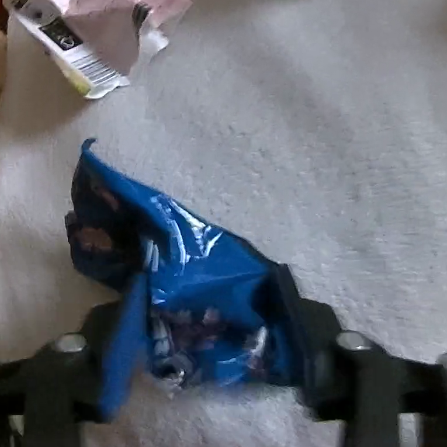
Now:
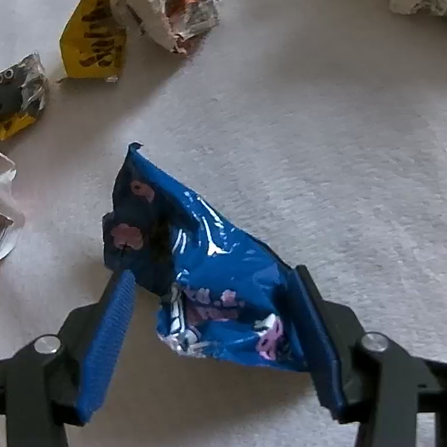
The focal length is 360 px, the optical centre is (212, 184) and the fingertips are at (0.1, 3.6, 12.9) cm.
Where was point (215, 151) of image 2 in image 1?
[372, 70]
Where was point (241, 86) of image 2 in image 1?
[404, 23]
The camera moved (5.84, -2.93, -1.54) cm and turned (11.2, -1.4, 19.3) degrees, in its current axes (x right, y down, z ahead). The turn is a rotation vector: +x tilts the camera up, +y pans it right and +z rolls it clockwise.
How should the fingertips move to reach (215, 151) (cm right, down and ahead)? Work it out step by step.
Same point in image 1: (372, 70)
Lens distortion: too large to triangulate
Estimated depth ≈ 17.2 cm
Right of the camera = (x − centre x) × depth ÷ focal length = (215 − 212) × 17.2 ÷ 360 = 0.1 cm
Down from the camera = (y − centre y) × depth ÷ focal length = (151 − 184) × 17.2 ÷ 360 = -1.6 cm
From the fingertips = (right, down, depth) − fingertips = (0.1, -1.6, 17.2) − (0.1, 3.6, 12.9) = (0.0, -5.2, 4.3) cm
Is that point where the fingertips would close? no
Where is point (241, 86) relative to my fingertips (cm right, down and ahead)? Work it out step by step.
Same point in image 1: (404, 23)
Lens distortion: too large to triangulate
Estimated depth ≈ 17.9 cm
Right of the camera = (x − centre x) × depth ÷ focal length = (241 − 212) × 17.9 ÷ 360 = 1.4 cm
Down from the camera = (y − centre y) × depth ÷ focal length = (86 − 184) × 17.9 ÷ 360 = -4.9 cm
From the fingertips = (right, down, depth) − fingertips = (1.4, -4.9, 17.9) − (0.1, 3.6, 12.9) = (1.3, -8.5, 5.0) cm
Is that point where the fingertips would close? no
